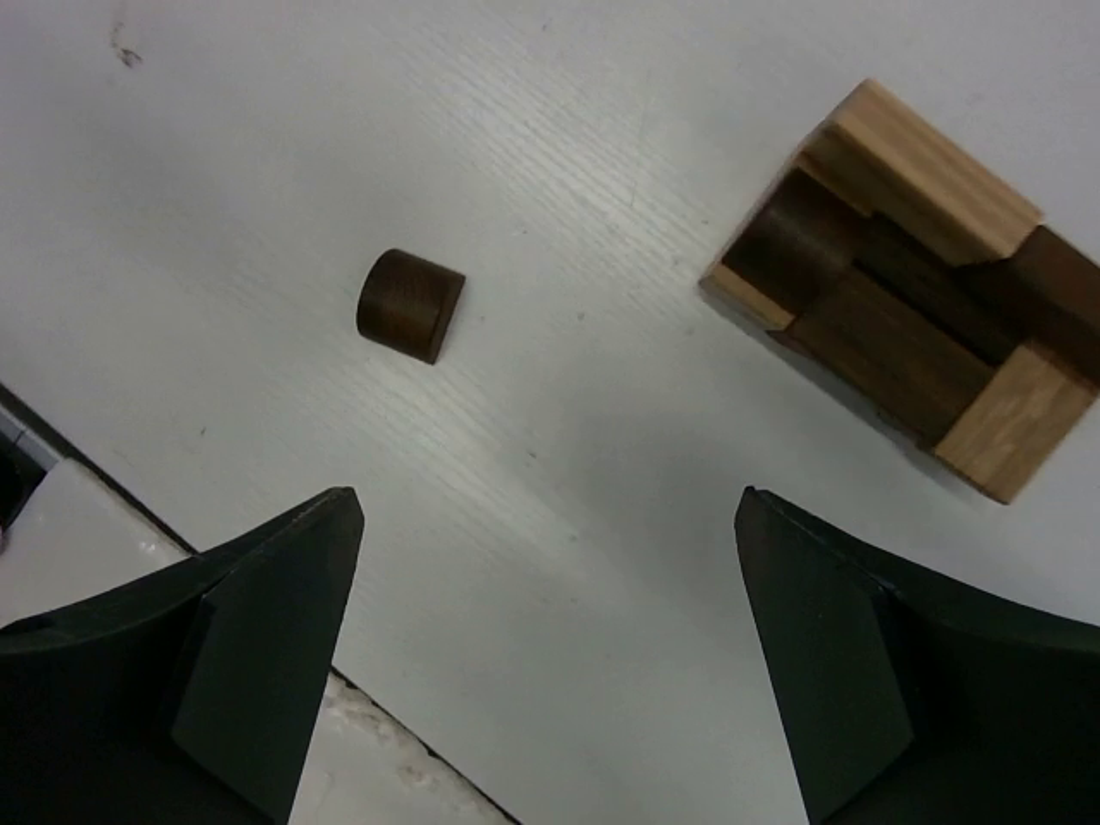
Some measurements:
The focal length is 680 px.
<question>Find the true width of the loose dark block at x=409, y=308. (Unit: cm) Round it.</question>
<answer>3 cm</answer>
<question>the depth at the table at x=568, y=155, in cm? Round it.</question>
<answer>Roughly 24 cm from the viewpoint.</answer>
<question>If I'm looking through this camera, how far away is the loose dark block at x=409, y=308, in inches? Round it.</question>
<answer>Around 9 in.</answer>
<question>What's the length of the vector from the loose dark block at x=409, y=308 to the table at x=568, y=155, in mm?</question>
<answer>Approximately 78 mm.</answer>
